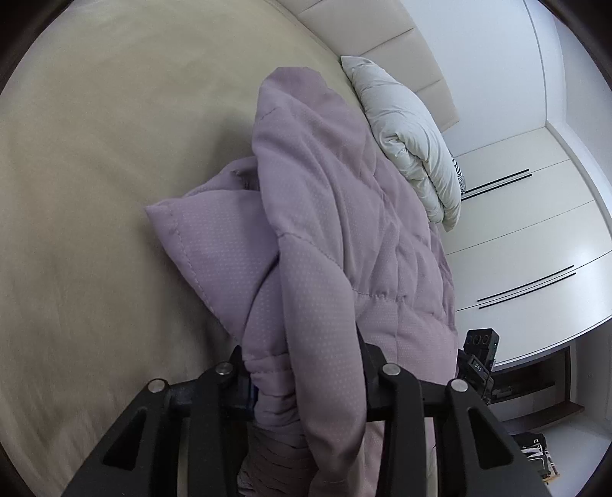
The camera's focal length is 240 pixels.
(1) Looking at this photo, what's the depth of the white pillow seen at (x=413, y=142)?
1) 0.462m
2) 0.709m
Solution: 2)
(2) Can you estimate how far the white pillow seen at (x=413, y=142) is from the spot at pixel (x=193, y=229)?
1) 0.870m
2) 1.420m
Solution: 1)
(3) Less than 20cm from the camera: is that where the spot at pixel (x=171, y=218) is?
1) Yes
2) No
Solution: 1)
